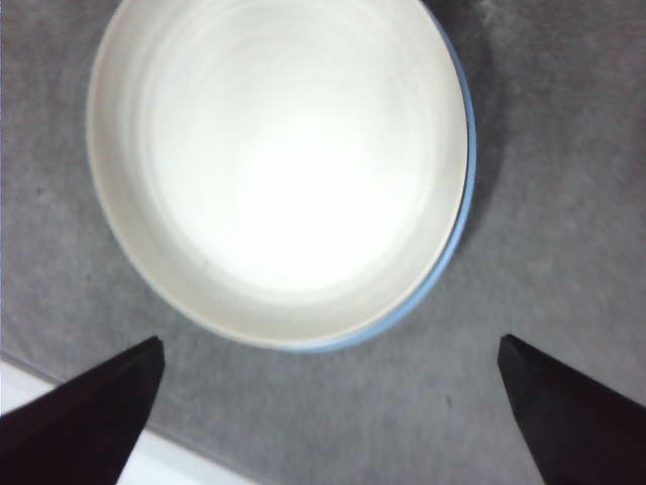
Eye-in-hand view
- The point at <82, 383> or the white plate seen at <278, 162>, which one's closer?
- the point at <82, 383>
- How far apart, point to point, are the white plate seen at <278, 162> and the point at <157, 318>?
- roughly 15.1 cm
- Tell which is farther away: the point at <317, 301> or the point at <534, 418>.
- the point at <317, 301>
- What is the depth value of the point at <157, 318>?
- roughly 32.3 cm
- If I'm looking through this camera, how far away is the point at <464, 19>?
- roughly 21.3 cm
